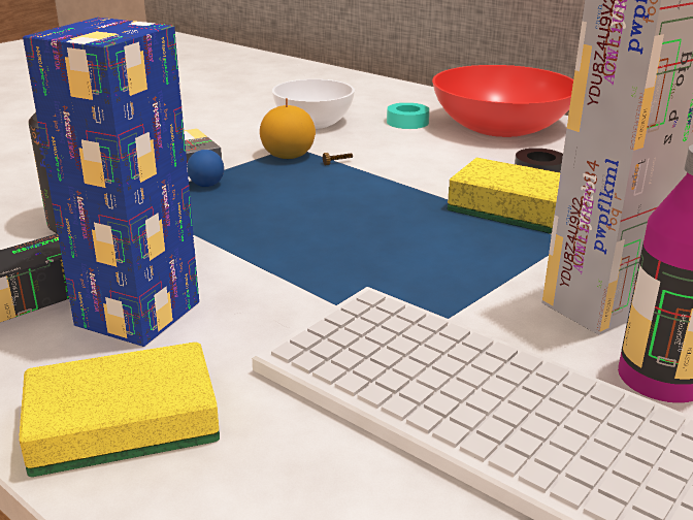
Work out how far the ball at pixel (205, 167) is from the camera's viewpoint. Report lengths in inches. Round it. Answer: I'd estimate 33 inches.
From the camera, how far is the bowl at pixel (503, 90)? Report lengths in inches. Round it. Answer: Estimated at 43 inches.
I'd like the distance from the camera to the keyboard at pixel (523, 421). Report lengths in inches. Round it. Answer: It's 19 inches away.
Is the gap between the camera and the sponge at pixel (505, 194) smaller than 50 inches? (Y/N) Answer: Y
